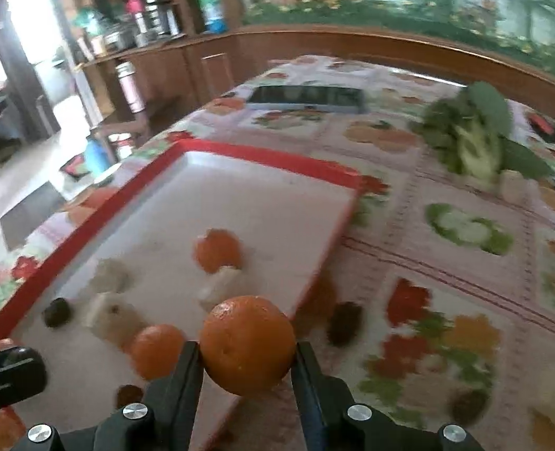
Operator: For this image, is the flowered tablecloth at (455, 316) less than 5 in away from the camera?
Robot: no
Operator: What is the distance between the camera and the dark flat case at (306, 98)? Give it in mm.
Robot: I'd estimate 436 mm.
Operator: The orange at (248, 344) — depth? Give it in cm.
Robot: I'd say 9.9 cm.
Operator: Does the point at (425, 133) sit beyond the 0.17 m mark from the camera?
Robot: yes
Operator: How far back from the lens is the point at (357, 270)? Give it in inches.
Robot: Close to 8.8 in.
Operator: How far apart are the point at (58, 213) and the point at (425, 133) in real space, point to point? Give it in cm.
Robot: 42.6 cm
